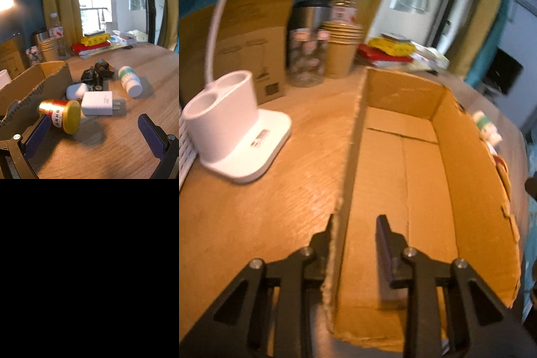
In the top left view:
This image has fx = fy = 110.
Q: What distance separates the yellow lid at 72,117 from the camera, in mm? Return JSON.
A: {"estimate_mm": 154}
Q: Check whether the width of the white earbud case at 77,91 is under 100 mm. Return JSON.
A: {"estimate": true}
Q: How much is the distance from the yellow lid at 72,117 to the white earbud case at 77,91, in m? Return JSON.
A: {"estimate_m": 0.089}
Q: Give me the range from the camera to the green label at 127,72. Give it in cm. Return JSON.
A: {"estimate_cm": 23.7}
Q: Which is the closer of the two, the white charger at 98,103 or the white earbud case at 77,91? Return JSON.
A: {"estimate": "white charger"}
